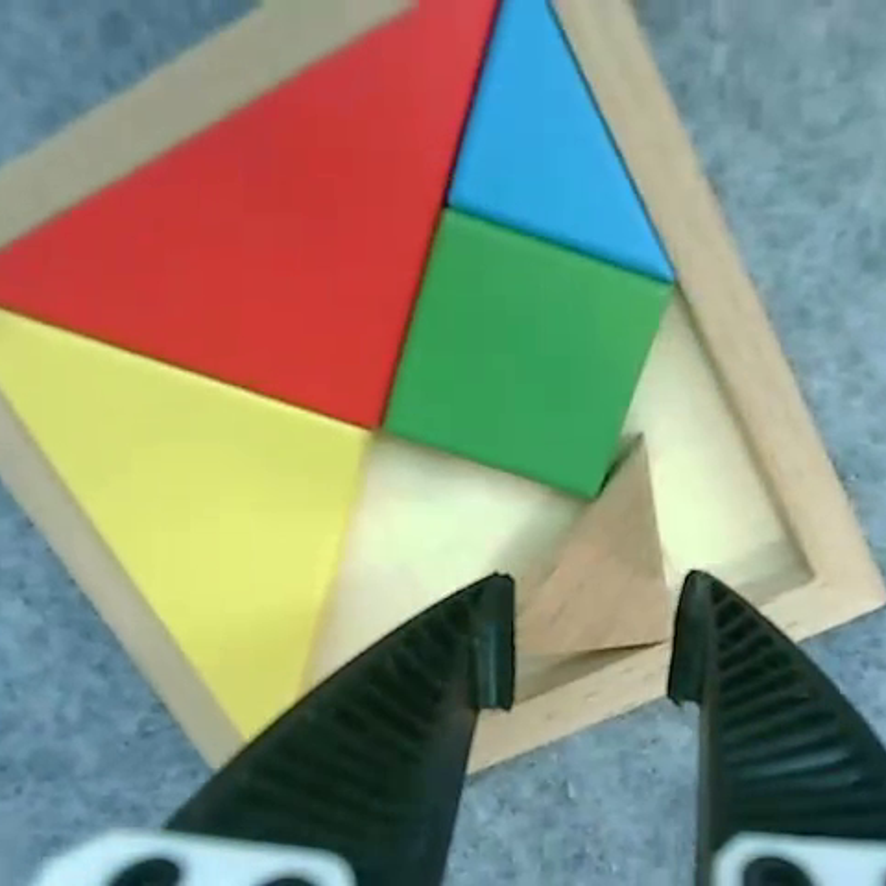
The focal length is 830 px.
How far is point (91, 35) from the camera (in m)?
0.126
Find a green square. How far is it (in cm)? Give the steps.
Position in the image: (530, 331)
Opposite edges: (414, 319), (631, 391)
Apparent span = sqrt((631 - 414)**2 + (391 - 319)**2) = 229 px
Real span ~ 3.4 cm
Depth = focal length * real span / apparent span = 830 * 3.4 / 229 = 12.3 cm
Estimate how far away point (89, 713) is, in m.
0.160
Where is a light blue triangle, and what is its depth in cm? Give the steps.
Position in the image: (541, 174)
Opposite edges: (449, 204), (607, 131)
Apparent span = sqrt((607 - 449)**2 + (204 - 131)**2) = 174 px
Real span ~ 2.4 cm
Depth = focal length * real span / apparent span = 830 * 2.4 / 174 = 11.4 cm
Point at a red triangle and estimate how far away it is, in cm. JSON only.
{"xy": [255, 259], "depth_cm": 12.3}
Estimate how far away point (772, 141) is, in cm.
12.4
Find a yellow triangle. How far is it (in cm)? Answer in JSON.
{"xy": [215, 488], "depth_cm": 13.4}
